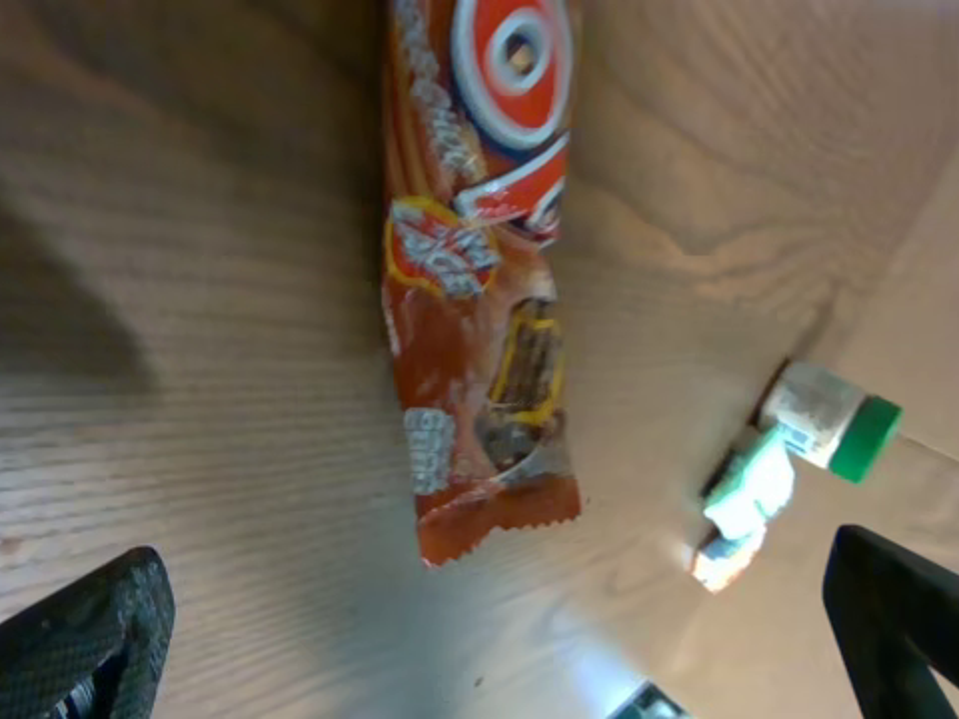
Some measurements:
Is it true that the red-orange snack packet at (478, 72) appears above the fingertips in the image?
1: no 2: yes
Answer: 2
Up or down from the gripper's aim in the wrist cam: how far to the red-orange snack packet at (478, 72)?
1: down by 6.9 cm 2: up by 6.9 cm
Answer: 2
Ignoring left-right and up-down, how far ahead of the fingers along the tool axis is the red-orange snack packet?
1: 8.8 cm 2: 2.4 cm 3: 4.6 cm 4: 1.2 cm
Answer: 3
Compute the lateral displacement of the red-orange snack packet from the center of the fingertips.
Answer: Left by 0.1 cm
